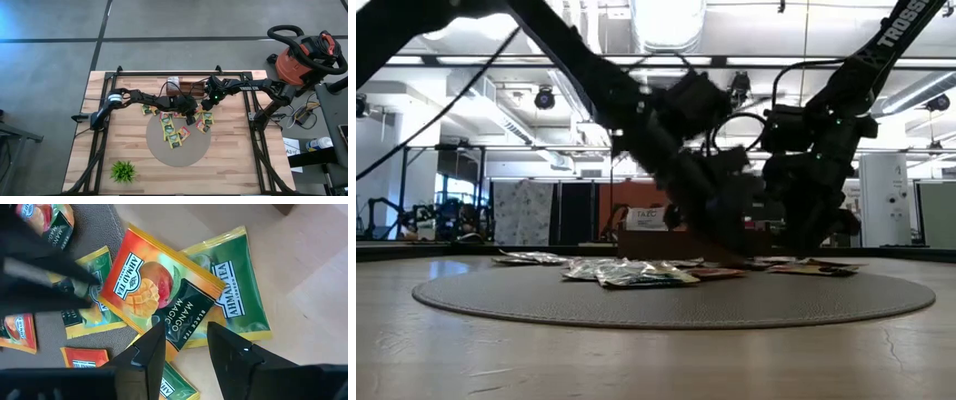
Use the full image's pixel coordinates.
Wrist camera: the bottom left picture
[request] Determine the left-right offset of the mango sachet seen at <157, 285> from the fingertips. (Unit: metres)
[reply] 0.021 m left
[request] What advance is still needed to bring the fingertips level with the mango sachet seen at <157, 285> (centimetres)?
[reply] 1.8 cm
